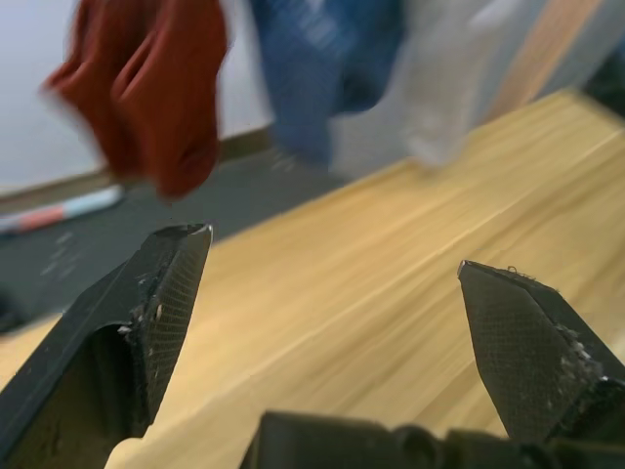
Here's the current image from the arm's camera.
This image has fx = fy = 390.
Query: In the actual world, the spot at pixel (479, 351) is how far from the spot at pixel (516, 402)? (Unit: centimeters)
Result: 1.7 cm
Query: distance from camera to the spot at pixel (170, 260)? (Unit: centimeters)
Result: 7.3 cm
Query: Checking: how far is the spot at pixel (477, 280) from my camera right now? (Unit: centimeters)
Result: 9.8 cm
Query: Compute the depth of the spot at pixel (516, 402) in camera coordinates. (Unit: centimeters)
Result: 7.6 cm
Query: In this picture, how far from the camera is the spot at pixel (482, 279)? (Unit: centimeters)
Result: 9.5 cm
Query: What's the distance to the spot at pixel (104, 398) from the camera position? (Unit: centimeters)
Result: 6.1 cm
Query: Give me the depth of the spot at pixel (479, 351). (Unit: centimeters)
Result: 9.2 cm
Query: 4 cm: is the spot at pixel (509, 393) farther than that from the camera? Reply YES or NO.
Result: YES
